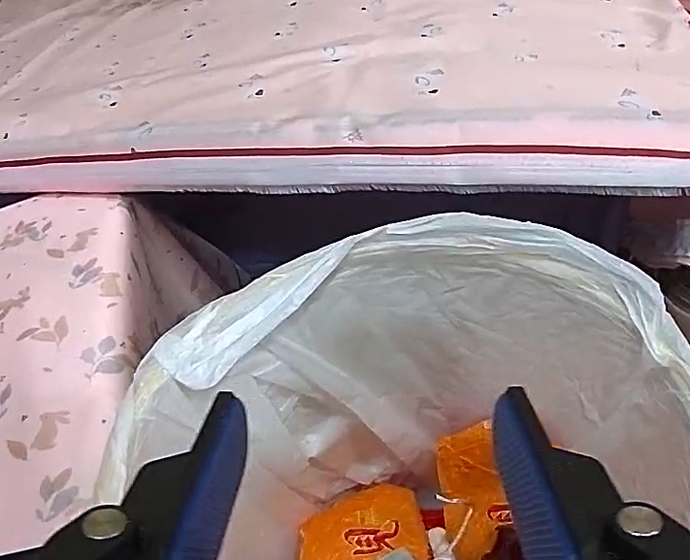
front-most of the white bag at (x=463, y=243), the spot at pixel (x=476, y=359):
The white bag at (x=463, y=243).
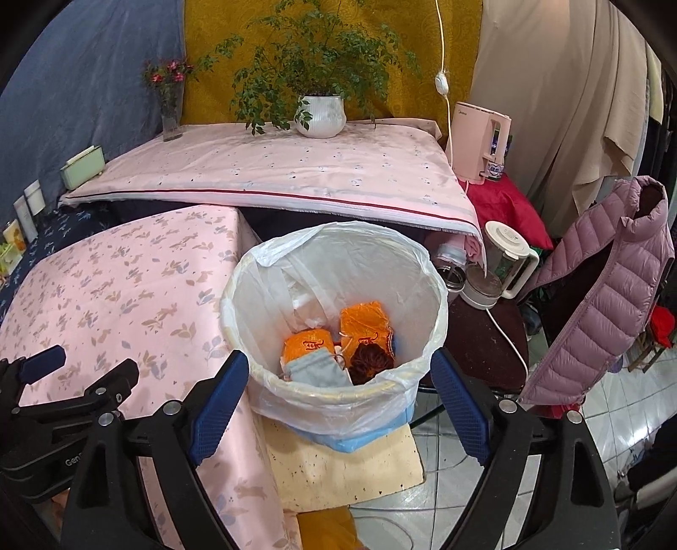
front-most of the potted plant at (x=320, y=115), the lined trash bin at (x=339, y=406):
The lined trash bin.
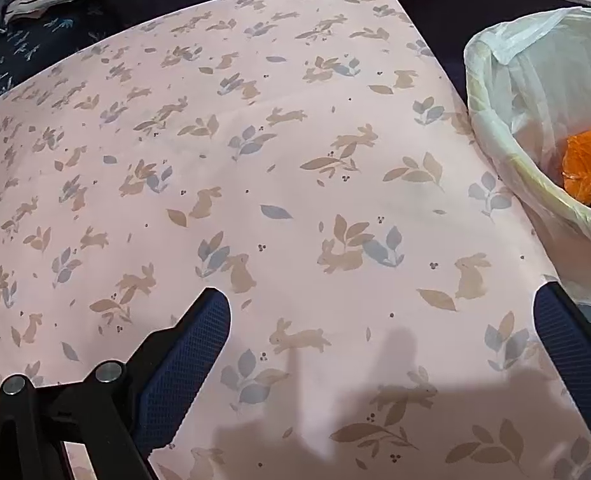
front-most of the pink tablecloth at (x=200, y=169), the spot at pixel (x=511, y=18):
The pink tablecloth at (x=200, y=169).
